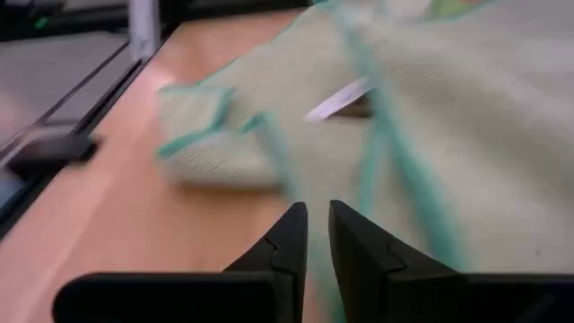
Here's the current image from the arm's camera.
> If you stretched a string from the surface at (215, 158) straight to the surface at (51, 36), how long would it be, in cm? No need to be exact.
about 43 cm
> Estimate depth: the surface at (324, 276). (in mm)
about 114 mm
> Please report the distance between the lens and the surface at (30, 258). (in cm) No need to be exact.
about 14 cm
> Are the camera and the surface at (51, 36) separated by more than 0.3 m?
yes
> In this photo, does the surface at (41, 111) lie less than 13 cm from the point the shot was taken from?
no
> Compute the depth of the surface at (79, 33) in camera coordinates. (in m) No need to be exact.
about 0.40 m
